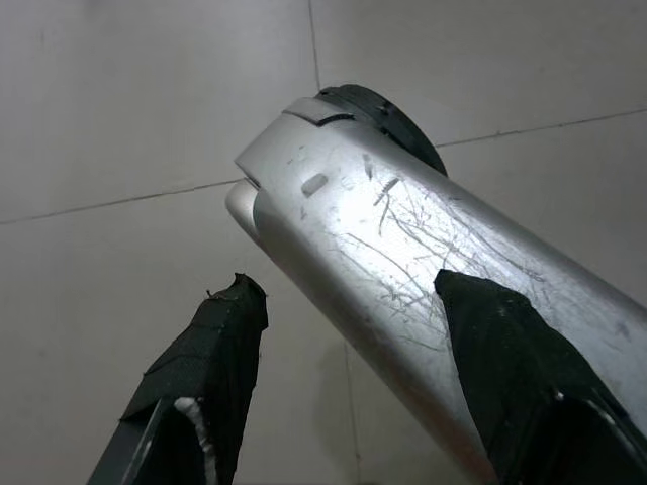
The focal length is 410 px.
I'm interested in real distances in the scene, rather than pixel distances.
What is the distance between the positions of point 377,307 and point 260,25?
1.665 feet

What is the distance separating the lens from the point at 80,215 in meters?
0.51

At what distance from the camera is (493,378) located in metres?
0.08

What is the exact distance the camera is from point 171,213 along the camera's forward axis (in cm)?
47.7

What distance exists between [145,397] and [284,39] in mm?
522

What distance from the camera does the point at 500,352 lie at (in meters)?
0.08

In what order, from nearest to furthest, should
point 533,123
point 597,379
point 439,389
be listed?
point 597,379
point 439,389
point 533,123

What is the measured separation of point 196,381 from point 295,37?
0.52 m

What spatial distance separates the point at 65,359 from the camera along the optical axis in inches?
17.95

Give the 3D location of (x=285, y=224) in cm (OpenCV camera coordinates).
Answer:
(-1.4, -0.7, 14.6)

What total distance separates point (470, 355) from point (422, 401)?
2.6 cm

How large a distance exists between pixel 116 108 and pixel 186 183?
0.525ft

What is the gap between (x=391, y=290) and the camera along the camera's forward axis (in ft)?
0.39

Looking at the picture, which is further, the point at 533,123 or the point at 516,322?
the point at 533,123

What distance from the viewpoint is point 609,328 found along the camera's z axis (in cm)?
9.7

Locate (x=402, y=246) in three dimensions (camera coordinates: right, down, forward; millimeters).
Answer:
(23, 1, 124)

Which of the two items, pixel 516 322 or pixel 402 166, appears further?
pixel 402 166

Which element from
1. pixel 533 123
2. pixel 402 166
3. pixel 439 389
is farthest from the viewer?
pixel 533 123

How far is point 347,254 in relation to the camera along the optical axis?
0.13 metres

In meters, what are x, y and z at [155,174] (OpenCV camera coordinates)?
(-0.207, -0.085, 0.497)

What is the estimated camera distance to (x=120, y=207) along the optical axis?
0.49 meters

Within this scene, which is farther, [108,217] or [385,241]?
[108,217]

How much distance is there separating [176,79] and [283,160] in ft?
1.45
